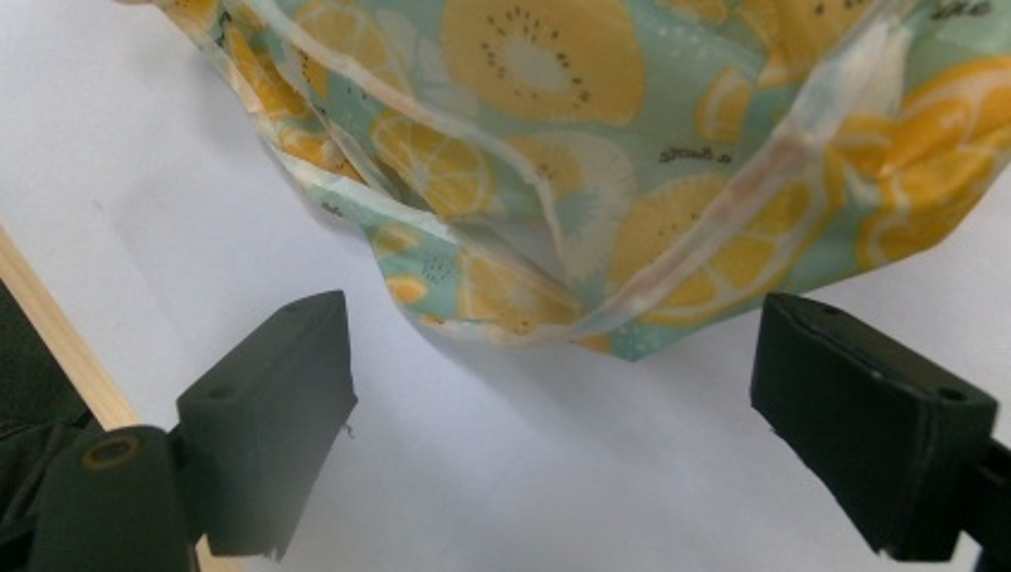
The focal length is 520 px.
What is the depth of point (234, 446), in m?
0.063
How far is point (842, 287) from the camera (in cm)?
18.8
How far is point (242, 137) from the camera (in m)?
0.221
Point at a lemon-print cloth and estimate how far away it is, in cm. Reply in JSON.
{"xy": [604, 163], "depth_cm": 11.7}
